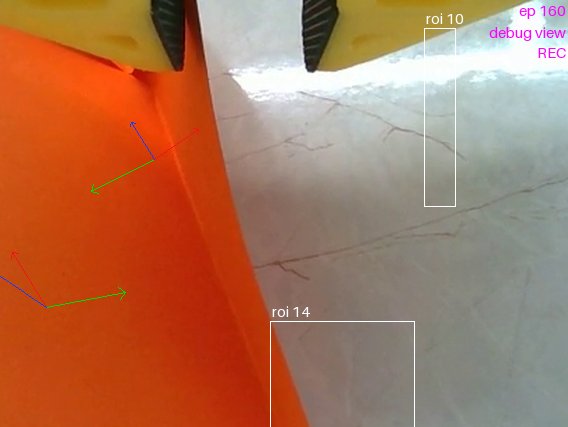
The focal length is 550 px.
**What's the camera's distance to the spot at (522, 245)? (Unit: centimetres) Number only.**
11.3

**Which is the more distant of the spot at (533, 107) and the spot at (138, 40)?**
spot at (533, 107)

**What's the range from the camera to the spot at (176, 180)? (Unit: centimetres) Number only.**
12.9

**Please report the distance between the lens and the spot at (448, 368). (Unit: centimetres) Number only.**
11.0

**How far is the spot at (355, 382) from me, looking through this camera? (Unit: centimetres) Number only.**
11.3

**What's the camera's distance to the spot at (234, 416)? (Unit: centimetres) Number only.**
10.9

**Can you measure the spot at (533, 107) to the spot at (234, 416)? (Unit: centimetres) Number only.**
8.9

